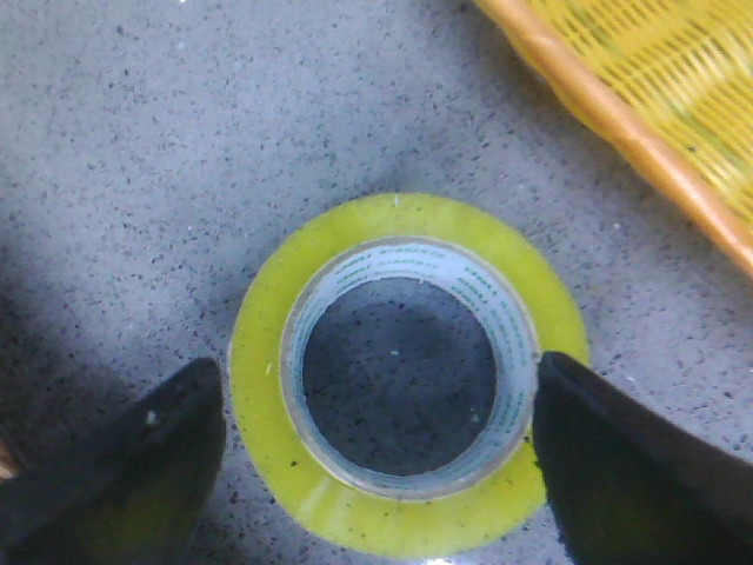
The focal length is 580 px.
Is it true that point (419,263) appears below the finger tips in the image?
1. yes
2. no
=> 2
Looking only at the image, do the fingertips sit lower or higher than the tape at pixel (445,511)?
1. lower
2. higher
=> 2
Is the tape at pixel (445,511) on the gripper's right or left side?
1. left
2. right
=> 2
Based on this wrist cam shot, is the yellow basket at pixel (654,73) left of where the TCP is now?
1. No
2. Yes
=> 1
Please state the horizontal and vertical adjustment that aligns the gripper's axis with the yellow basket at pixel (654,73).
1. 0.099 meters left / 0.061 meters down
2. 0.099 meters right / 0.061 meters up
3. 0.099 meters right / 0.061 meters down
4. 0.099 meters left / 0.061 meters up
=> 2
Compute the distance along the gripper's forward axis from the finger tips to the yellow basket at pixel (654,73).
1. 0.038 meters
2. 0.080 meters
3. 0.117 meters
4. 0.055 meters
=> 3
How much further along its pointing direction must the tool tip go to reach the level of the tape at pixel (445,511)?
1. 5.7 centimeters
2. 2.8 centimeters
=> 2
